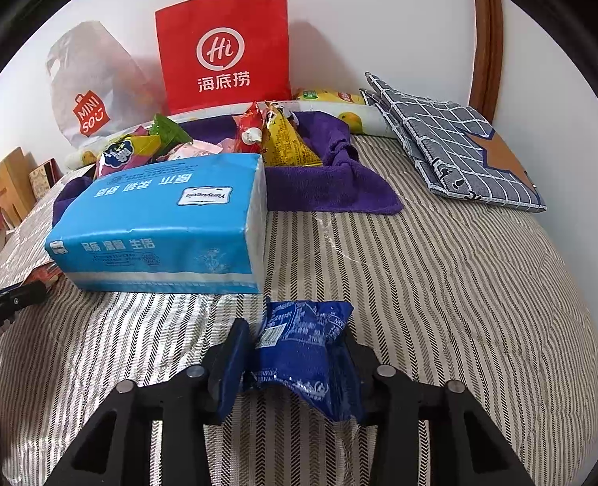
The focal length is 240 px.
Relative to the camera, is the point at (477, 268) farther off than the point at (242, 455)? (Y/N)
Y
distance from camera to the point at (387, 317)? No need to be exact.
That's 131mm.
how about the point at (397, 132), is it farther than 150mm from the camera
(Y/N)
Y
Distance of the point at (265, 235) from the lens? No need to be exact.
I'd say 176mm.
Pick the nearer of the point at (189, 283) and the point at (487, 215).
The point at (189, 283).
